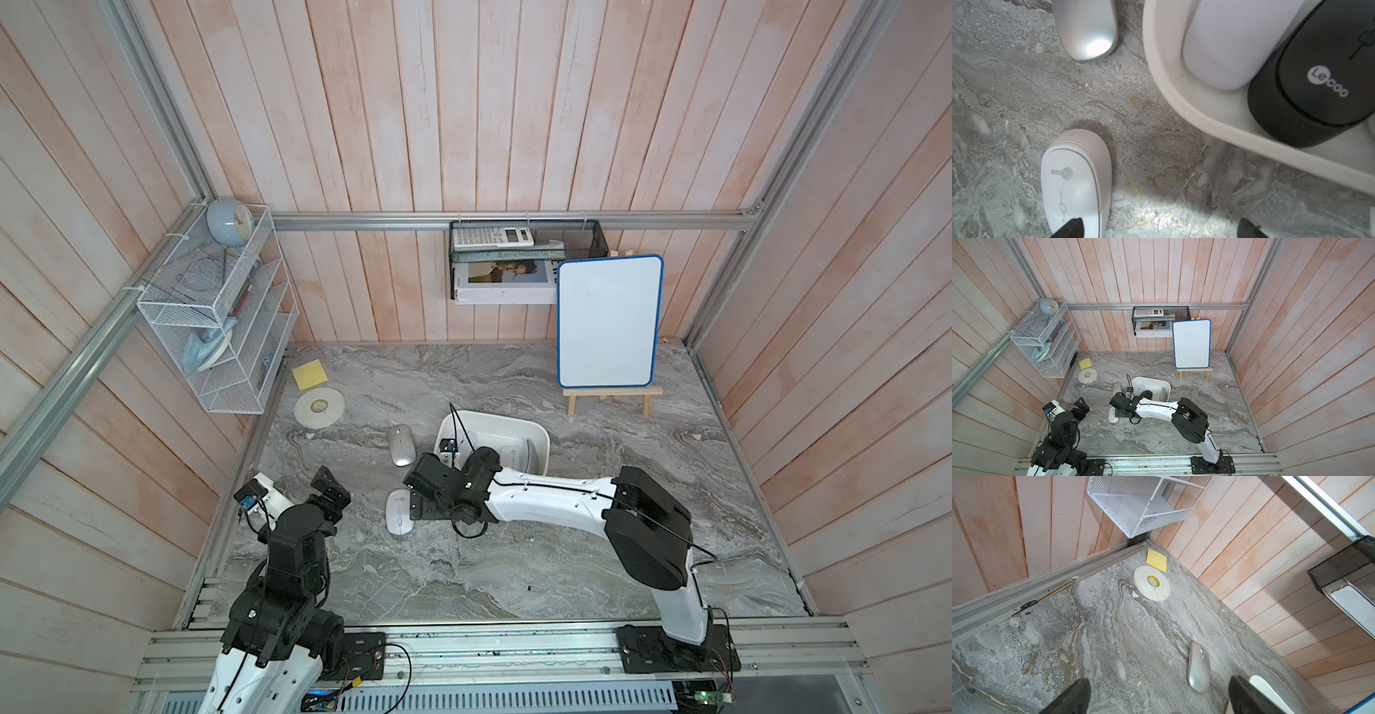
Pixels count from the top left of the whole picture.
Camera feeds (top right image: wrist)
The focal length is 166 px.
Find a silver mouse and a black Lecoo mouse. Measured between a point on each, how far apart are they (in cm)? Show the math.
Silver mouse: pixel (1088, 25), depth ≈ 14.0 cm
Black Lecoo mouse: pixel (1330, 76), depth ≈ 8.7 cm
Gap in the image plane ≈ 16.0 cm
Depth gap = 14.0 − 8.7 = 5.3 cm
Straight-line distance = √(gap in the image plane² + depth gap²) = √(16.0² + 5.3²) = 16.9 cm
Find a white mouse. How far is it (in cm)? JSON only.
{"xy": [1076, 187], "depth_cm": 13.2}
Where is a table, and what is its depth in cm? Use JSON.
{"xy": [1009, 89], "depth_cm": 18.6}
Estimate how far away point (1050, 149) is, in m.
0.138
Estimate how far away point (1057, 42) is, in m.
0.171
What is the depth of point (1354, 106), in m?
0.086
